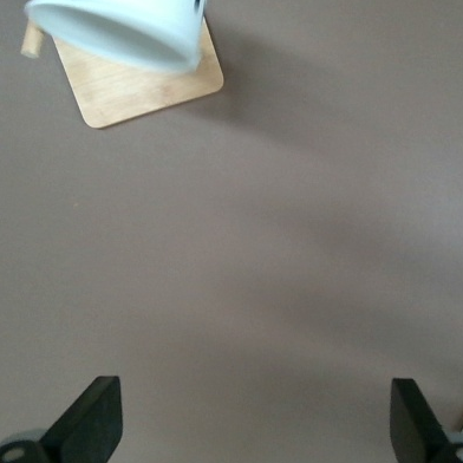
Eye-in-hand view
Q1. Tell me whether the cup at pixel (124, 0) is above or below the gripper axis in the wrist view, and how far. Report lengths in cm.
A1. Up by 17.1 cm

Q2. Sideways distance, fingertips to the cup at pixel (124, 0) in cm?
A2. Left by 7.0 cm

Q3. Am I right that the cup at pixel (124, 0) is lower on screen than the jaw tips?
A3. No

